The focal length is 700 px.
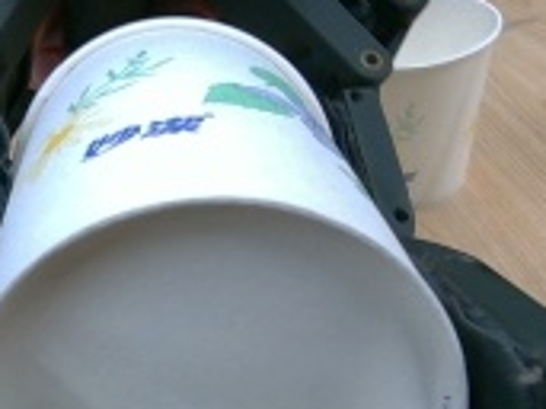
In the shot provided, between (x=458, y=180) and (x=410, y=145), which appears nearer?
(x=410, y=145)

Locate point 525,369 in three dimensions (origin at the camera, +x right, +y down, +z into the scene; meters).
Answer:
(0.024, 0.016, 0.074)

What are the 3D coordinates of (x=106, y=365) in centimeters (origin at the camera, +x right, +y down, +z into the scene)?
(-1.7, 1.6, 6.8)

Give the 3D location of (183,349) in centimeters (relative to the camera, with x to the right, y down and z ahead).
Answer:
(-0.9, 1.5, 6.9)

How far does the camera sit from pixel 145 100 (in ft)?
0.279

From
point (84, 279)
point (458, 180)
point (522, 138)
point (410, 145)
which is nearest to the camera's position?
point (84, 279)

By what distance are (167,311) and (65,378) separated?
0.042ft

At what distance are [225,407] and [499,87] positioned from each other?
38.8cm

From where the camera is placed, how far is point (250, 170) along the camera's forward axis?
0.070 m

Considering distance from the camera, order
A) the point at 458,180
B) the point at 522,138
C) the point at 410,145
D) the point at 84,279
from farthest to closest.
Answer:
the point at 522,138 → the point at 458,180 → the point at 410,145 → the point at 84,279

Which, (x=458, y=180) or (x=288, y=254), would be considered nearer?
(x=288, y=254)

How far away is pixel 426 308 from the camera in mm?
72

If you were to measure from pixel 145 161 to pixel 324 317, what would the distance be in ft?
0.079

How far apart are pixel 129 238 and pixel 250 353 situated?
0.017 m

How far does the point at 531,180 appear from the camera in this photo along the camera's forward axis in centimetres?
36.1

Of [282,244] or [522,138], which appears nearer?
[282,244]

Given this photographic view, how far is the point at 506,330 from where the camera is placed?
0.078 m

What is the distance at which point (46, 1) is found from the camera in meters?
0.152

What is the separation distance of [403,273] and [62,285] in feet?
0.108

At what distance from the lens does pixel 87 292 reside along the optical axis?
6.5cm

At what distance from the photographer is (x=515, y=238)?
0.331 meters

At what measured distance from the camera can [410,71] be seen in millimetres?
304

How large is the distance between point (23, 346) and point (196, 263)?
0.019 meters
